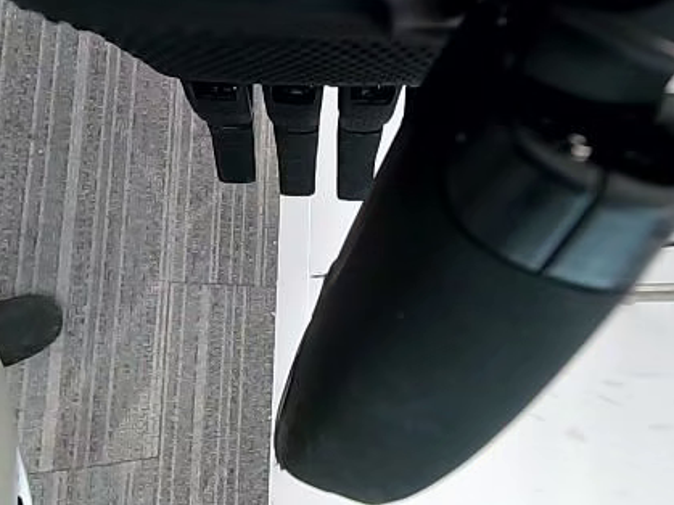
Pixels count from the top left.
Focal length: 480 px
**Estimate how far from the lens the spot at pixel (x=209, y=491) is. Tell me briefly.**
Maybe 640 mm.

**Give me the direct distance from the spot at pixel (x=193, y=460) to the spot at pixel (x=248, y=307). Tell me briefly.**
206 mm

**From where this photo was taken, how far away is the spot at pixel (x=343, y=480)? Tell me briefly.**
Depth: 80 mm.

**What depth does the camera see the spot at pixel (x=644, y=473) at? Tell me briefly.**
Depth: 293 mm.

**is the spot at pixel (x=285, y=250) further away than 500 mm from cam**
Yes

